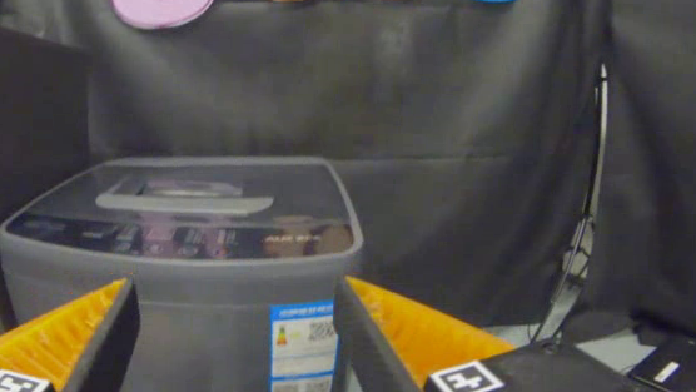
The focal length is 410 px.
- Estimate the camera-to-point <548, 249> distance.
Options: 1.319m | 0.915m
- 0.915m
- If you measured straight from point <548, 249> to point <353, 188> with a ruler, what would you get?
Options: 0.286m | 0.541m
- 0.541m
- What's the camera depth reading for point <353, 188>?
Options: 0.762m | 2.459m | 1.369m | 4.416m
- 0.762m
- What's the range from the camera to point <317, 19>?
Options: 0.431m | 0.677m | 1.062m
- 0.677m
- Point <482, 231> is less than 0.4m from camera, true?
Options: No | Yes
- No
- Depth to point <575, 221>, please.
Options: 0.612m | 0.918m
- 0.918m
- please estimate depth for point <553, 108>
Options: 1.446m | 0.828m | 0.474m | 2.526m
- 0.828m
